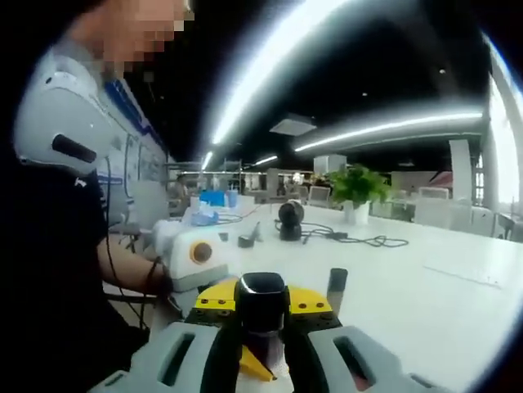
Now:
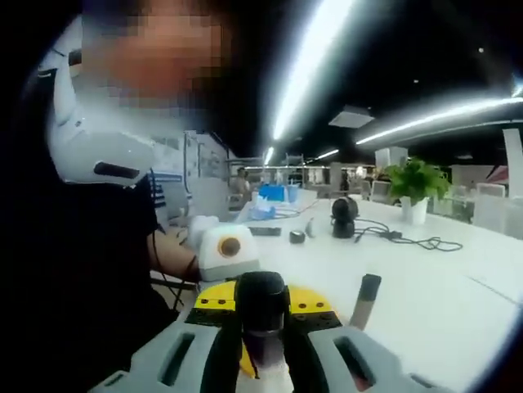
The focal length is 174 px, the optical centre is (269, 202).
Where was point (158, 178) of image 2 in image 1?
[100, 181]
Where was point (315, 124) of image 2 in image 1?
[256, 130]
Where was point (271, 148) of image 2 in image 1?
[210, 153]
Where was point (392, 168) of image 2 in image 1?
[333, 174]
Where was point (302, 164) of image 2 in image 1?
[239, 170]
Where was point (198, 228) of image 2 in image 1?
[164, 233]
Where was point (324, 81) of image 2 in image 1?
[272, 89]
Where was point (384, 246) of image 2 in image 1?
[332, 246]
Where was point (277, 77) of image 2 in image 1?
[226, 81]
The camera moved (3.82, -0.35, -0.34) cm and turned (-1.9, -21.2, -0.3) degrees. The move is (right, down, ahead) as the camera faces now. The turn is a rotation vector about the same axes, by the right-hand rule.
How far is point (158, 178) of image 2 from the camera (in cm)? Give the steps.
Same point in image 1: (100, 181)
Lens distortion: too large to triangulate
Depth ≈ 172.2 cm
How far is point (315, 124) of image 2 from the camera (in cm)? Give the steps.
Same point in image 1: (256, 130)
Lens distortion: too large to triangulate
Depth ≈ 407.0 cm
